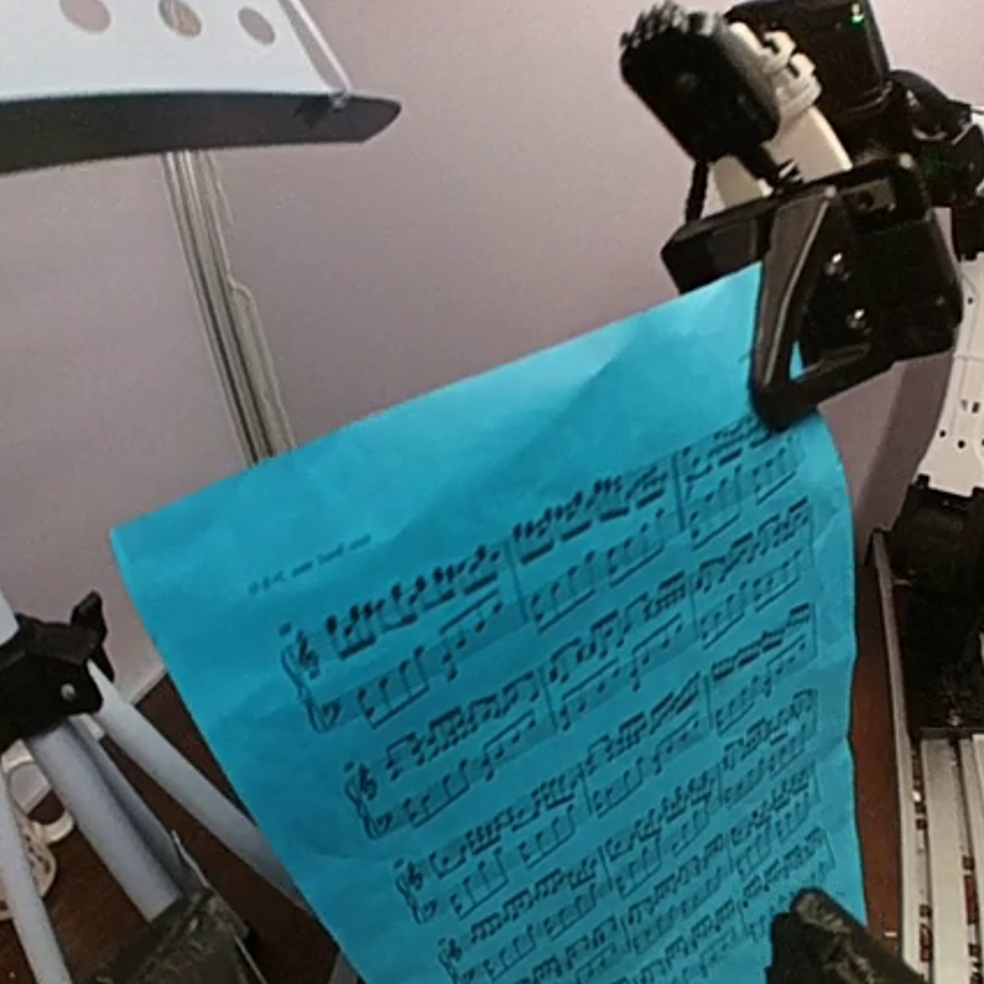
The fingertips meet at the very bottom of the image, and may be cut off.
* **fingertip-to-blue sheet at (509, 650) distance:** 9.7 centimeters
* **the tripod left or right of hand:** left
